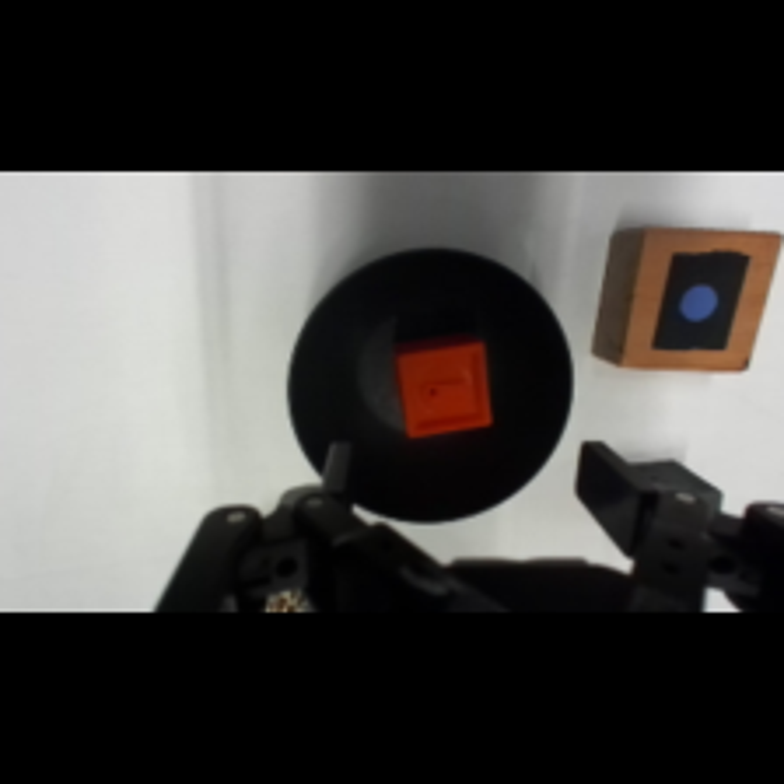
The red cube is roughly 5.7 centimetres across.
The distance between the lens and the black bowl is 28.0 centimetres.
